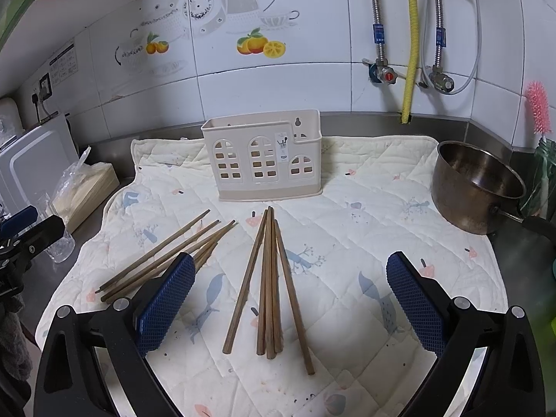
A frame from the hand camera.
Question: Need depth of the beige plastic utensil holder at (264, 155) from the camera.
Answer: 379 millimetres.

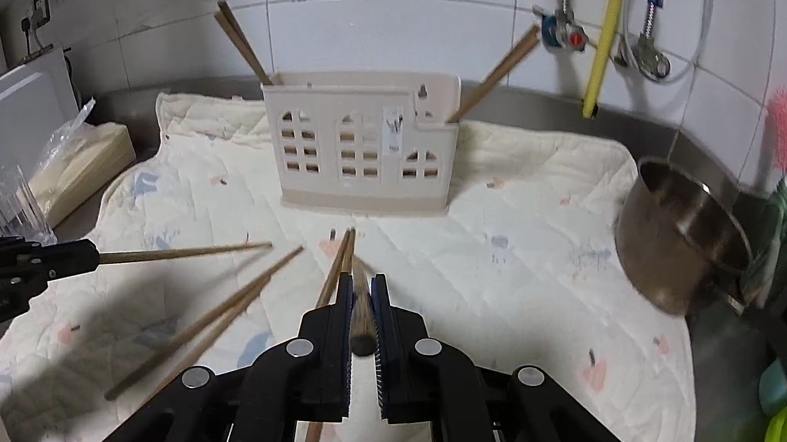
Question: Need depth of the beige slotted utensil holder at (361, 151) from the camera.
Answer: 327 millimetres.

